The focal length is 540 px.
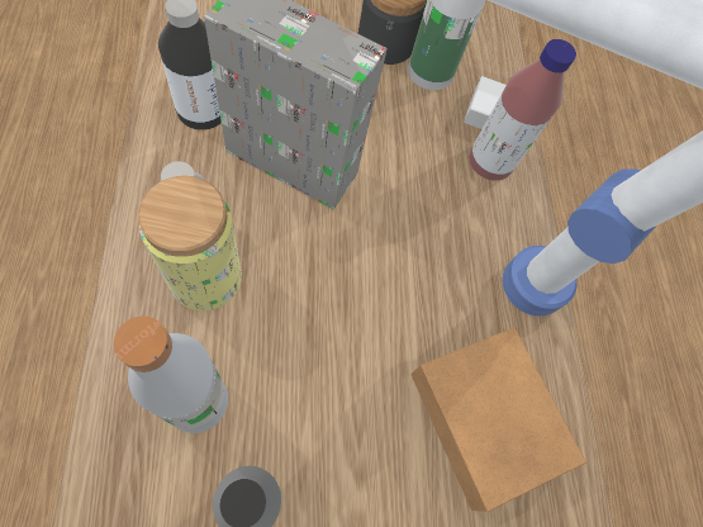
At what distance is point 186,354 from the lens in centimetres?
37.4

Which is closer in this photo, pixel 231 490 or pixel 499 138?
pixel 231 490

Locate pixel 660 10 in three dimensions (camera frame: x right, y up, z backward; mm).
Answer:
(182, 149, -317)

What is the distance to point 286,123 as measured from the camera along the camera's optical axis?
52.6cm

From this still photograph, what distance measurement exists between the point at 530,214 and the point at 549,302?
129 mm

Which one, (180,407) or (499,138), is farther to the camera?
(499,138)

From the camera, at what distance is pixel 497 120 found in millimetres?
590

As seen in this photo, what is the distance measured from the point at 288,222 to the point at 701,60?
1.358 ft

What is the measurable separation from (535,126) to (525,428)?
0.307 m

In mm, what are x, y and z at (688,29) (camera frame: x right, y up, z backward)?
(194, 135, -310)

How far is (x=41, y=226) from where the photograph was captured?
1385mm

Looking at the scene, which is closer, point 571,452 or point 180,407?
point 180,407

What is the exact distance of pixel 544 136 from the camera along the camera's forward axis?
5.554 ft

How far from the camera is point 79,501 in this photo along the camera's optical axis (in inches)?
19.00

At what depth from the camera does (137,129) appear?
63.6cm

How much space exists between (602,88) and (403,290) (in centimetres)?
156.3

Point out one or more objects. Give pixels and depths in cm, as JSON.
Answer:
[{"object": "bottle", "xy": [522, 112], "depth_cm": 55.4}, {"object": "jar", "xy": [191, 241], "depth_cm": 42.6}]

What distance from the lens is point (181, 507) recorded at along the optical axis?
19.31 inches
